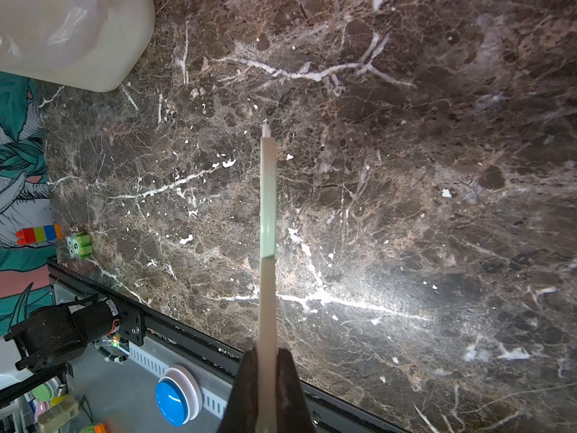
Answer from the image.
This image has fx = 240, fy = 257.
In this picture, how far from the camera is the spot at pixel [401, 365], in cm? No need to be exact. About 25 cm from the camera.
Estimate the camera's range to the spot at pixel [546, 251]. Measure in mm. About 202 mm from the camera.
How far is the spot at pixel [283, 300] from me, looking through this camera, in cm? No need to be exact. It's roughly 30 cm from the lens.
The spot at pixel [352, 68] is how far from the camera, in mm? Estimated at 240 mm.
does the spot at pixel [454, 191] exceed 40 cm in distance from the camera nope
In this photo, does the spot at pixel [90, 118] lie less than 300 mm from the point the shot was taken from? nope
